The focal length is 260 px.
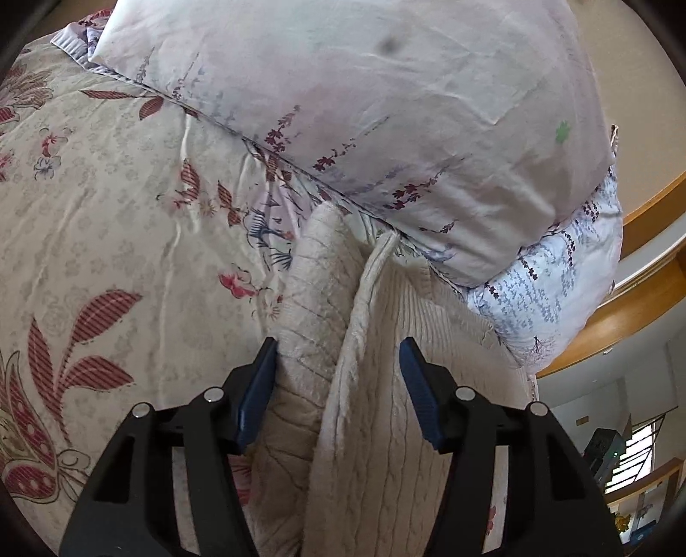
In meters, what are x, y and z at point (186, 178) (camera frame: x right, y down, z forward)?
(-0.085, -0.055, 0.118)

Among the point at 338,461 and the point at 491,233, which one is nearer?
the point at 338,461

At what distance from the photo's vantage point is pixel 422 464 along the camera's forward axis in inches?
4.66

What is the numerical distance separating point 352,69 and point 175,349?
16.0 cm

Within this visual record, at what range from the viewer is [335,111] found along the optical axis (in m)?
0.129

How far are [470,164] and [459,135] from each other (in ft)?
0.088

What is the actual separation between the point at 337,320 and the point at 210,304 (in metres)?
0.060

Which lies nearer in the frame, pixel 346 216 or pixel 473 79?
pixel 473 79

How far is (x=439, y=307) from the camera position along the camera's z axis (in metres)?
0.223

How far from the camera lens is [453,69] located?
0.341 feet

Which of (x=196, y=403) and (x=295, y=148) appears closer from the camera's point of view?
(x=196, y=403)

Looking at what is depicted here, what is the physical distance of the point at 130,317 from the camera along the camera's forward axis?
0.079m

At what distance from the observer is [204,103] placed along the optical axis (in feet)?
0.411

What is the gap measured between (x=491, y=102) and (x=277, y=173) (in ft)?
0.507

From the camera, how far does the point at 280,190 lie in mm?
166

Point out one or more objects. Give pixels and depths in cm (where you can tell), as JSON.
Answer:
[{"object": "folded sleeve", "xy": [313, 300], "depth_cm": 12.2}, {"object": "wooden headboard", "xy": [635, 309]}, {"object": "floral bedspread", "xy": [107, 223]}]

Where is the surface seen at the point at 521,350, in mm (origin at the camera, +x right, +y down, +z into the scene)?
(332, 132, 388)

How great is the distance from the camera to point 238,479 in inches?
3.10
